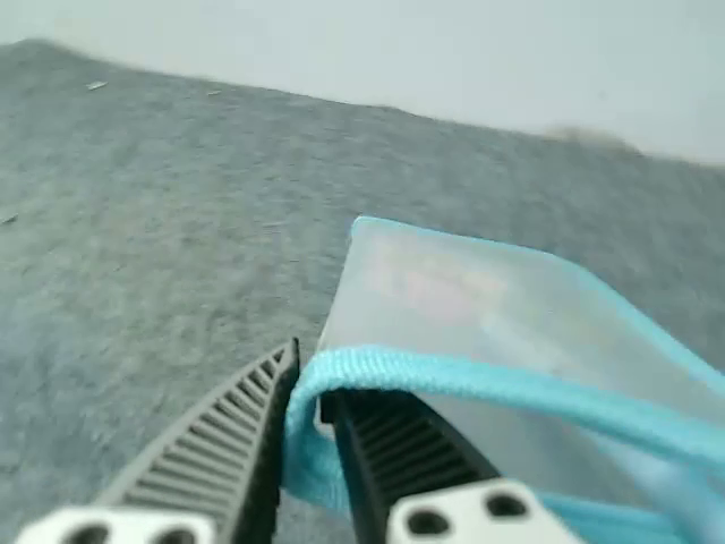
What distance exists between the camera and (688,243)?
1.001ft

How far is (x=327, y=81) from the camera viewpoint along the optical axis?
0.407 m

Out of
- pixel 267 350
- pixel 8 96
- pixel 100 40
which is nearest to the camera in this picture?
pixel 267 350

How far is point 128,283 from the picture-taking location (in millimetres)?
260

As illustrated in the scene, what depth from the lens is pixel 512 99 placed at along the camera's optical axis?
378 mm

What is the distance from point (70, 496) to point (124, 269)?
0.119 m

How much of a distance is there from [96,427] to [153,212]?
0.140 meters

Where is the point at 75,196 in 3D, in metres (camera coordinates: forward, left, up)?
(0.309, 0.172, 0.046)

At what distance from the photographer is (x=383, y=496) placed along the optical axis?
3.14 inches

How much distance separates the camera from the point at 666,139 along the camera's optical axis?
36.7 cm

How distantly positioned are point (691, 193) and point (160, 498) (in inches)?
14.74

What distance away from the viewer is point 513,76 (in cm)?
36.9

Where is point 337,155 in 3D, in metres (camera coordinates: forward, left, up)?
(0.358, 0.017, 0.082)

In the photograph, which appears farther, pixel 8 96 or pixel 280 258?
pixel 8 96

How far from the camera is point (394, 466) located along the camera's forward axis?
0.085 metres

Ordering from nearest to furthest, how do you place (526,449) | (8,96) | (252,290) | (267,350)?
(526,449) → (267,350) → (252,290) → (8,96)

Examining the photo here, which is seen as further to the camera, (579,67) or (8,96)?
(8,96)

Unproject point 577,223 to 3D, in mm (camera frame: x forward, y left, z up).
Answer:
(314, -132, 30)

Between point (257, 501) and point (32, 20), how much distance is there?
0.516m

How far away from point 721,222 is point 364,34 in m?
0.271

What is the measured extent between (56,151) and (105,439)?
230 millimetres

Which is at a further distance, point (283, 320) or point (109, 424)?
point (283, 320)

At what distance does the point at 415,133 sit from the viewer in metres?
0.384
